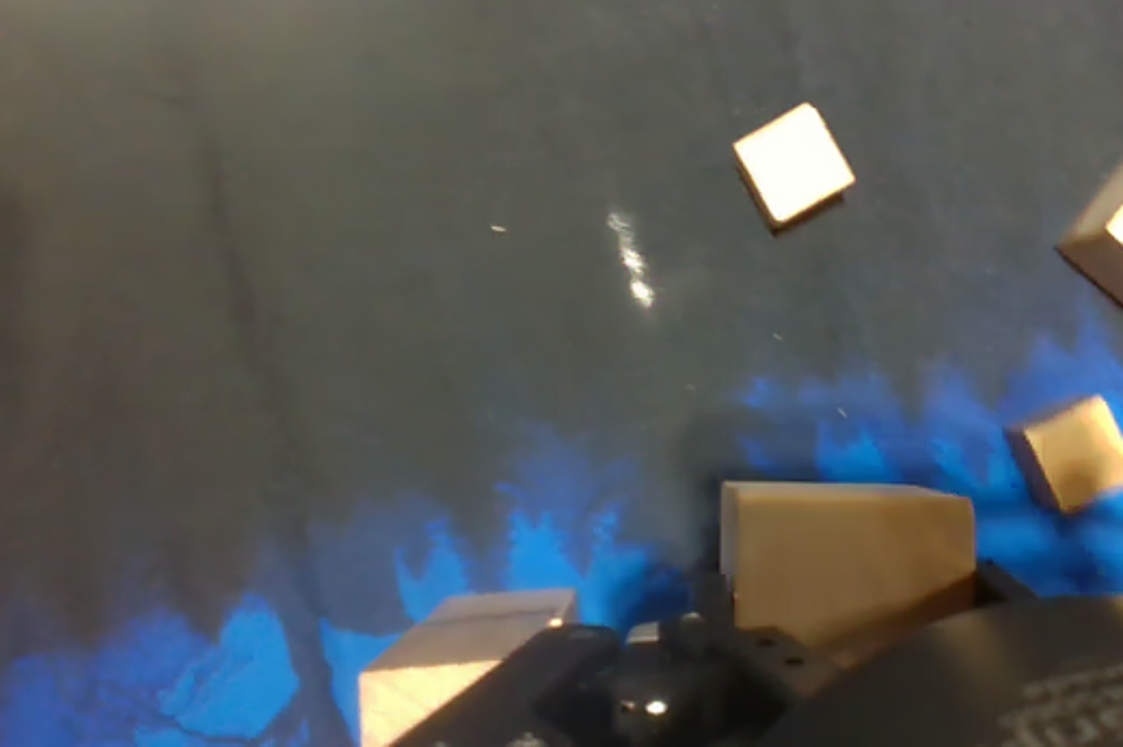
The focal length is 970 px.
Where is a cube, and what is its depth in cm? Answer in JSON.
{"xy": [791, 160], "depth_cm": 34.1}
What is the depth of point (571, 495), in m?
0.373
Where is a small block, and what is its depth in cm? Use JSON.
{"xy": [1070, 447], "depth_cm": 34.1}
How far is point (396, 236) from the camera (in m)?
0.373
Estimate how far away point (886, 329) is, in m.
0.370
